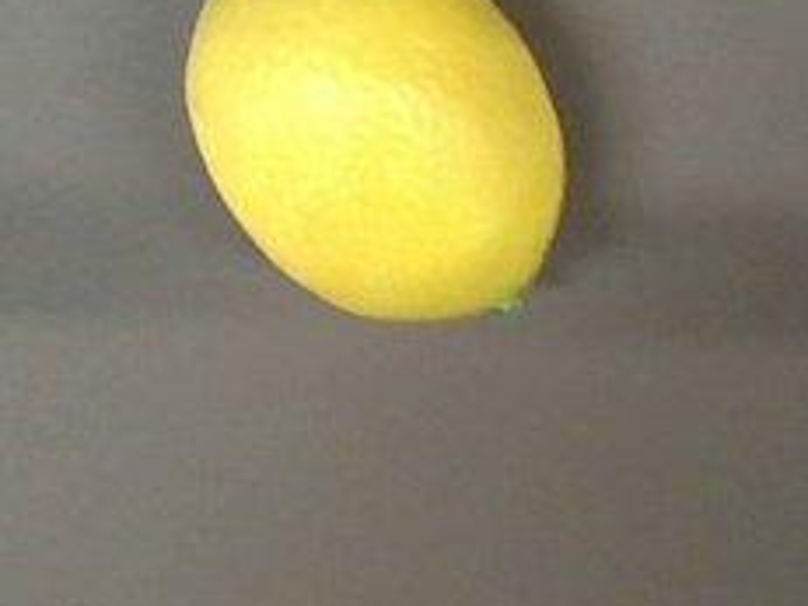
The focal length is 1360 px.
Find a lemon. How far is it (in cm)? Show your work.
Position in the image: (369, 106)
Opposite edges: (190, 117), (554, 117)
Size in pixels = 554 − 190 = 364 px
True size ≈ 6.7 cm
Depth = focal length × true size ÷ size in pixels = 1360 × 6.7 ÷ 364 = 25.0 cm
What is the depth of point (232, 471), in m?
0.326
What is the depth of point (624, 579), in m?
0.336
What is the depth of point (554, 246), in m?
0.308
